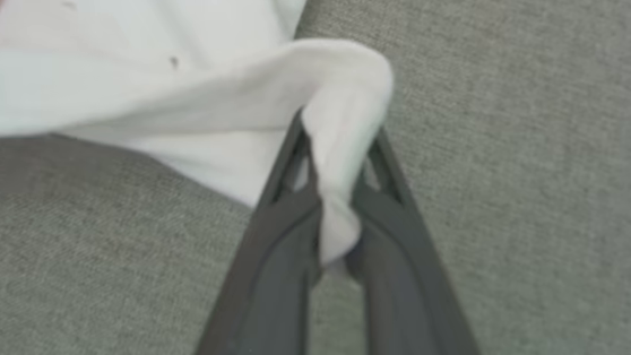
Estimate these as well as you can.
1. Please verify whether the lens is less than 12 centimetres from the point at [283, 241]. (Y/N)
Y
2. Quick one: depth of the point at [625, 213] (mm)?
about 156 millimetres
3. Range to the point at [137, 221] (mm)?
about 149 millimetres
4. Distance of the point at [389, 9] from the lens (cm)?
about 15.7 centimetres
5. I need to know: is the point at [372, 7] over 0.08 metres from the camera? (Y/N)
Y
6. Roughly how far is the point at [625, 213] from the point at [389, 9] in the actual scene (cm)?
about 8.8 centimetres
